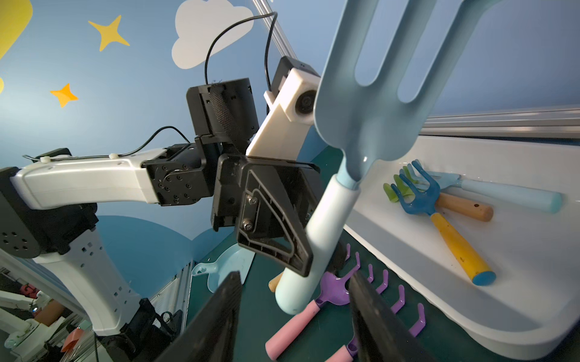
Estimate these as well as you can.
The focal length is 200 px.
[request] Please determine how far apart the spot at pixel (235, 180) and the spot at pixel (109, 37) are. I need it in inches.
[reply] 29.6
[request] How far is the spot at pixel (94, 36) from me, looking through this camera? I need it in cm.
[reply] 59.8
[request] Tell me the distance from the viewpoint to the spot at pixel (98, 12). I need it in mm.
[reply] 593
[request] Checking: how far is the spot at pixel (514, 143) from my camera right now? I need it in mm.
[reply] 291
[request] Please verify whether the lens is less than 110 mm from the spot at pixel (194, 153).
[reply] No.
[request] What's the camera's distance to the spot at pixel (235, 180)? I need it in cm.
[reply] 19.9
